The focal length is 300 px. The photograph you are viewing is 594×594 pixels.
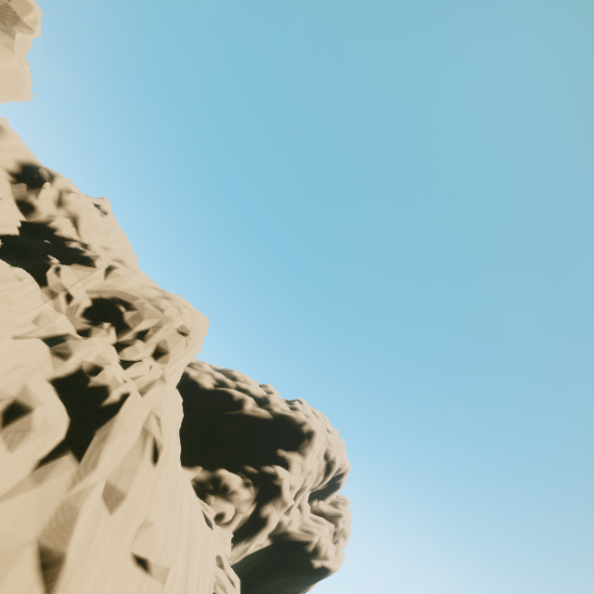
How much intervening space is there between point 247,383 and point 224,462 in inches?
366

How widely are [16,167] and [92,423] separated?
22902 millimetres

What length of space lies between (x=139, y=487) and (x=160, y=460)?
1.30 metres

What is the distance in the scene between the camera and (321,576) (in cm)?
3167

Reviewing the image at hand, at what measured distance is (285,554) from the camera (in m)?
29.6

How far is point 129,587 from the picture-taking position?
8.13m

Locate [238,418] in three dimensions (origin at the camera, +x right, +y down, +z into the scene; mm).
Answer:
(-5432, 11342, 27812)

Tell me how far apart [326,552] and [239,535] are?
14.2 m

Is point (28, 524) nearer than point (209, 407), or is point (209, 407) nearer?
point (28, 524)

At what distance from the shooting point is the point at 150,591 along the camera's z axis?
343 inches

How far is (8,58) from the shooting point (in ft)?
63.9

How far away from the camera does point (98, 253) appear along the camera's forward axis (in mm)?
21266

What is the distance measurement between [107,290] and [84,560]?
1494 cm

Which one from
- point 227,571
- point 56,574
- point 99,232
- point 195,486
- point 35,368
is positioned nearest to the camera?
point 56,574

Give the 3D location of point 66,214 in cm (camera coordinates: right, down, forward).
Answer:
(-1797, -640, 2314)

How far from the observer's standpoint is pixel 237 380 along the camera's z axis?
3272cm

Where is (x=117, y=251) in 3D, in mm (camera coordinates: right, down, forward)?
(-13936, -3493, 23047)

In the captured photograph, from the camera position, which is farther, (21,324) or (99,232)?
(99,232)

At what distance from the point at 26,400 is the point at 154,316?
1003 cm

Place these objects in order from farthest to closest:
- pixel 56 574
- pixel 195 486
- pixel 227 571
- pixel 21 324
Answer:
pixel 195 486, pixel 227 571, pixel 21 324, pixel 56 574

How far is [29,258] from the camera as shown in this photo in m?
17.8

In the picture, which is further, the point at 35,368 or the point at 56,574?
the point at 35,368

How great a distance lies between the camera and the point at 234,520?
73.7 ft
